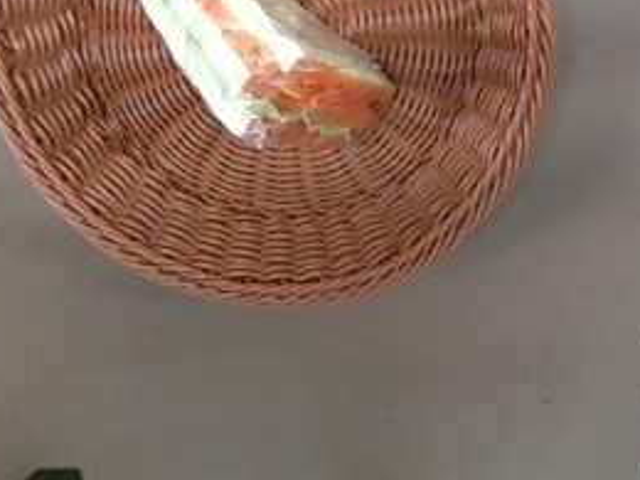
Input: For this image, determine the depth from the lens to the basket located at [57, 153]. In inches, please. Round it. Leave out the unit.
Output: 21
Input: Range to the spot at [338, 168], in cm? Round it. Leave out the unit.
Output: 54
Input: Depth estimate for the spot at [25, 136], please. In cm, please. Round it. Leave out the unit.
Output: 52
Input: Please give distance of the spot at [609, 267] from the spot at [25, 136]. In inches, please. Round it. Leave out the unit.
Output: 13
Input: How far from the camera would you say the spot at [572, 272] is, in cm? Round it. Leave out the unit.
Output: 56
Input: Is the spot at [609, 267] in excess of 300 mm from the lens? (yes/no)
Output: Yes.
